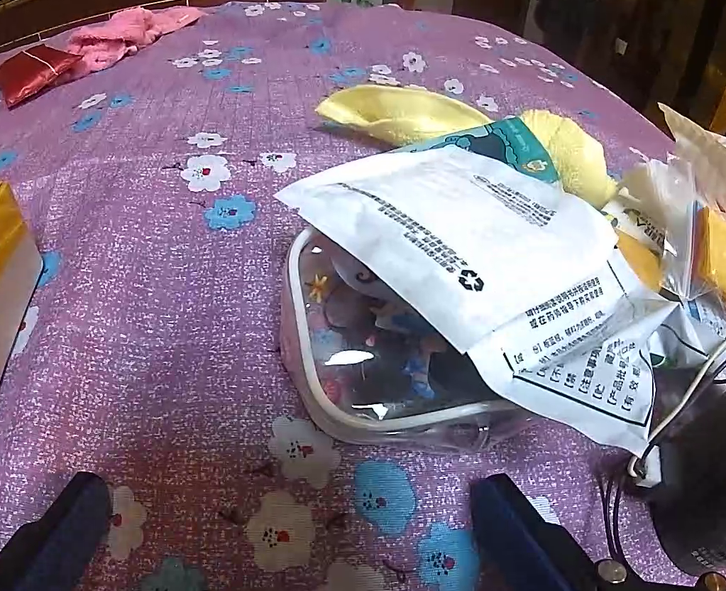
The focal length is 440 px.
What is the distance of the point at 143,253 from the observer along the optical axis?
5.99 inches

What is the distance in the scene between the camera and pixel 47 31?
0.74 meters

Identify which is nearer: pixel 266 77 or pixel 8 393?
pixel 8 393

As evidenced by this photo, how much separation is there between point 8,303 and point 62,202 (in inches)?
3.07

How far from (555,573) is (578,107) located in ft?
1.42

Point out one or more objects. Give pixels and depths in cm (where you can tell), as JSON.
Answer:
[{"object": "black motor", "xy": [725, 484]}, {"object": "clear pouch", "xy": [370, 356]}, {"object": "purple flowered tablecloth", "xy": [172, 300], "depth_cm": 14.1}, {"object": "white packet", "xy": [470, 243], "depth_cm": 10.7}, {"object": "red pouch", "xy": [33, 72], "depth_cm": 28.6}, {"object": "pink cloth", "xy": [129, 33], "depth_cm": 34.3}]

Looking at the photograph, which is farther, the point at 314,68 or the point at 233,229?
the point at 314,68

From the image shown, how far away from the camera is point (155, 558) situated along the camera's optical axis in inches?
3.34

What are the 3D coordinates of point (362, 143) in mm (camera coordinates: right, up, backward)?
(2, 85, -234)

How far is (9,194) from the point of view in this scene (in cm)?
11.8

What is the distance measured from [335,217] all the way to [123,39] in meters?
0.40

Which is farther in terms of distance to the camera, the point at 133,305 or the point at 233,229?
the point at 233,229

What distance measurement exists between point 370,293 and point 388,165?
0.05 metres

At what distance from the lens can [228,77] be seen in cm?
30.0

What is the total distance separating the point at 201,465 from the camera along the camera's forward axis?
10.5cm

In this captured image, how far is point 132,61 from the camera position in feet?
1.10

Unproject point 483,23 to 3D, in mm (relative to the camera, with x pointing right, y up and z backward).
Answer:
(209, 437, -587)

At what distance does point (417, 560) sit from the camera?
9.6cm
